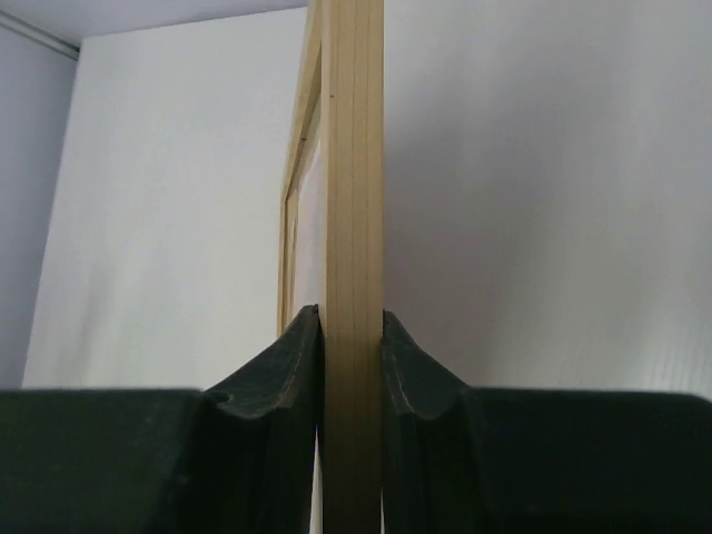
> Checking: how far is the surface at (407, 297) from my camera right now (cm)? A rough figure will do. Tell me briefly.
Measured from the camera, the surface at (407, 297) is 44 cm away.
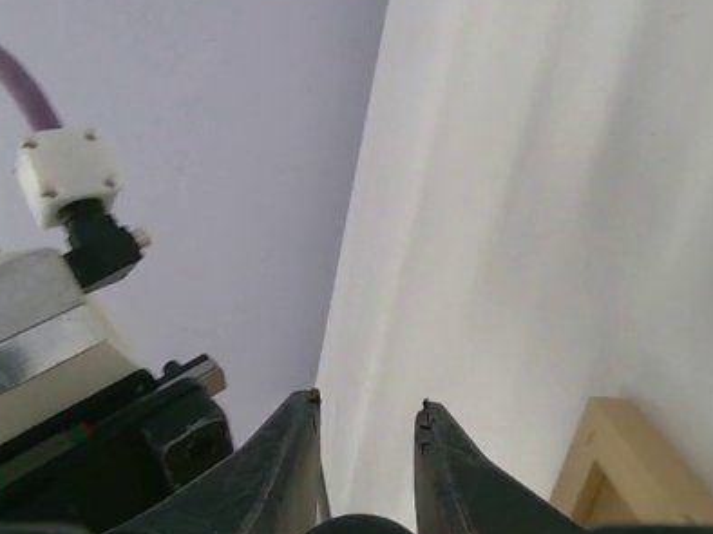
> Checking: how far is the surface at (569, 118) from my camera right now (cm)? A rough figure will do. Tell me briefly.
Measured from the camera, the surface at (569, 118) is 30 cm away.
